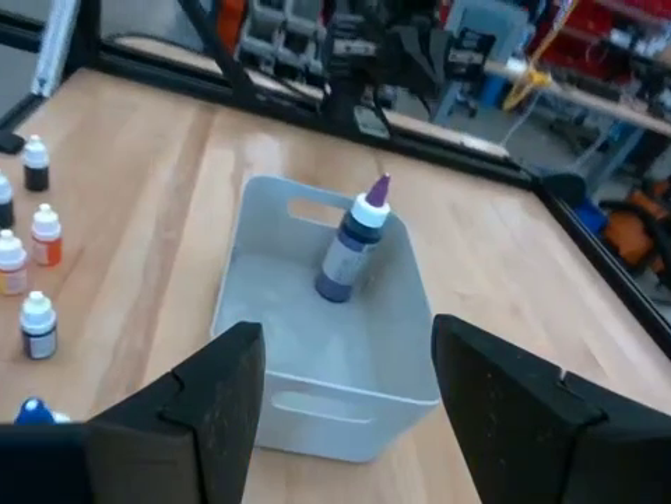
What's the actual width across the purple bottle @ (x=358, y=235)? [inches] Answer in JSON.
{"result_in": 1.3}
